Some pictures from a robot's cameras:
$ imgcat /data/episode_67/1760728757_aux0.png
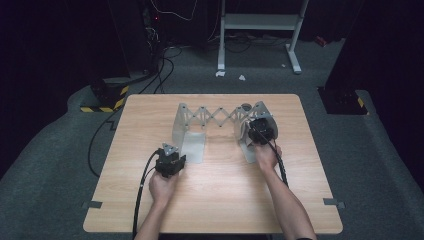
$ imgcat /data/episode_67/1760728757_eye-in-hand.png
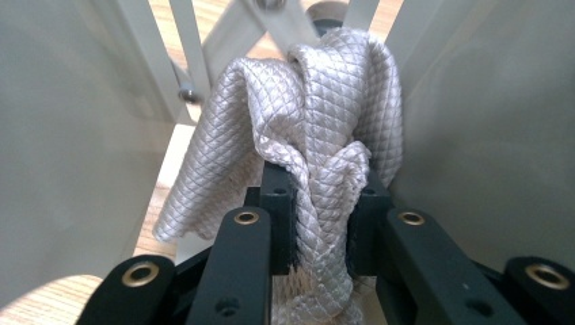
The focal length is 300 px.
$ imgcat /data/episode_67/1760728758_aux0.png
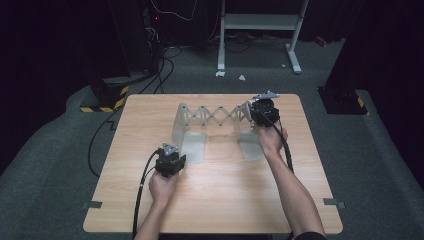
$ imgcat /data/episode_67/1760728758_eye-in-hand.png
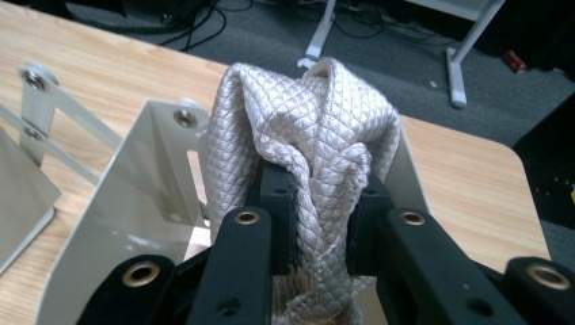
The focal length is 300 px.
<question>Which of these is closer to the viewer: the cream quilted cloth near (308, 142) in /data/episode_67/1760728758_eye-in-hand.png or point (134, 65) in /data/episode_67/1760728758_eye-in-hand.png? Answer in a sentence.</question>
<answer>Of point (134, 65) in /data/episode_67/1760728758_eye-in-hand.png and the cream quilted cloth near (308, 142) in /data/episode_67/1760728758_eye-in-hand.png, the one nearer the lens is the cream quilted cloth near (308, 142) in /data/episode_67/1760728758_eye-in-hand.png.</answer>
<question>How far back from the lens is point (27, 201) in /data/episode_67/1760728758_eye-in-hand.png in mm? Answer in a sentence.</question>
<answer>The depth of point (27, 201) in /data/episode_67/1760728758_eye-in-hand.png is 199mm.</answer>
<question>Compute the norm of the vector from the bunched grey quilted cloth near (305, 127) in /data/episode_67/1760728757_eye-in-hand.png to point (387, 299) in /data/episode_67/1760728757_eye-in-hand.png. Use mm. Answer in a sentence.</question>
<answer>Measured in 3D, the distance from the bunched grey quilted cloth near (305, 127) in /data/episode_67/1760728757_eye-in-hand.png to point (387, 299) in /data/episode_67/1760728757_eye-in-hand.png is 49mm.</answer>
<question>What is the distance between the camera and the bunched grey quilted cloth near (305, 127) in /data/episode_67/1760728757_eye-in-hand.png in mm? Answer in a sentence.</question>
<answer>The estimated depth of the bunched grey quilted cloth near (305, 127) in /data/episode_67/1760728757_eye-in-hand.png from the camera is 84mm.</answer>
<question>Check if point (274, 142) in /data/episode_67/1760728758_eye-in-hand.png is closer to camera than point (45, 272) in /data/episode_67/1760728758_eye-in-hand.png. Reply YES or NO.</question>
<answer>YES.</answer>
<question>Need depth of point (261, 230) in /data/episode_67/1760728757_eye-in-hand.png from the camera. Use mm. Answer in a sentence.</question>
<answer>Seen from the camera, point (261, 230) in /data/episode_67/1760728757_eye-in-hand.png lies at a depth of 66mm.</answer>
